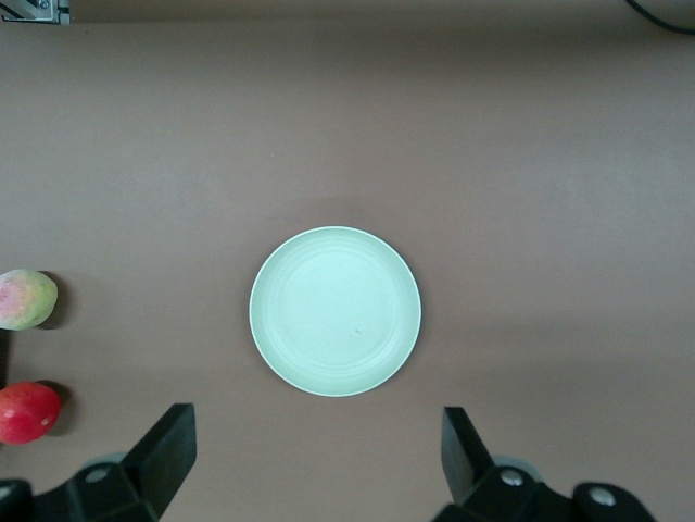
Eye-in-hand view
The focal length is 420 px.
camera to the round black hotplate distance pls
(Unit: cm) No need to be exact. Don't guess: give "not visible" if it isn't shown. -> not visible
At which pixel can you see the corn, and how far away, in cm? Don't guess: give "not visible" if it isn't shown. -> not visible
